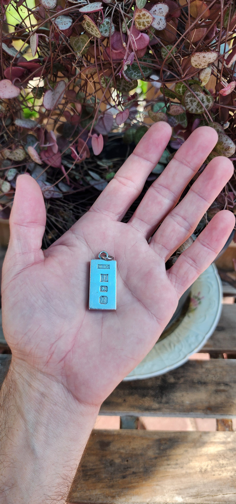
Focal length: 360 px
Is the silver ingot pendant at (102, 283) small enough across to fit a 3.7 centimeters opening? Return a boolean. Answer: true
From the image, estimate how long the silver ingot pendant at (102, 283) really is. I need it in cm. Reply in plain English. Answer: About 4.5 centimeters, I think.
